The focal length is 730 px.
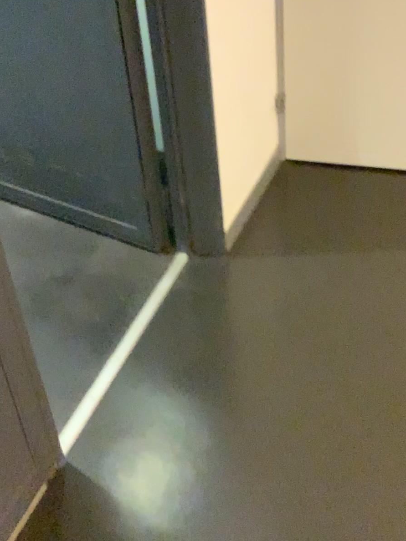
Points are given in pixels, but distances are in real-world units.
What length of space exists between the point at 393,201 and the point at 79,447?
4.65ft

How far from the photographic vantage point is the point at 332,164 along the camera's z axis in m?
2.80

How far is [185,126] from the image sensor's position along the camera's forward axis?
213 centimetres

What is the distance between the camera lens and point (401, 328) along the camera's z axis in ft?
6.70

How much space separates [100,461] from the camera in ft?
5.81

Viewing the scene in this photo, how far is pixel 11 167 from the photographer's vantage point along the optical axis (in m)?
2.66

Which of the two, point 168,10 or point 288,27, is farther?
point 288,27

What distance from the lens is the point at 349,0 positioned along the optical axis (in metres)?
2.41

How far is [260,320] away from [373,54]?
107 cm

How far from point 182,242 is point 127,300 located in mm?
287

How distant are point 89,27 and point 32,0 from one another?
0.22 m

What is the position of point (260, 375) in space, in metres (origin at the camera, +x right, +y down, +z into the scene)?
(0.15, 0.28, 1.94)

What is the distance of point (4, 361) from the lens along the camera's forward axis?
1.50 meters

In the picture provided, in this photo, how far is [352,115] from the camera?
105 inches

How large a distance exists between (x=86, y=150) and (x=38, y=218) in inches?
17.8

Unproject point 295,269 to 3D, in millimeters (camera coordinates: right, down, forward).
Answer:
(290, -2, 2302)

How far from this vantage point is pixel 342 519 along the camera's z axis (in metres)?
1.58

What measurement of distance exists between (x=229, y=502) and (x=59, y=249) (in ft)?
3.96

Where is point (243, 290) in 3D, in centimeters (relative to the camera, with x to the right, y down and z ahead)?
(12, 6, 224)
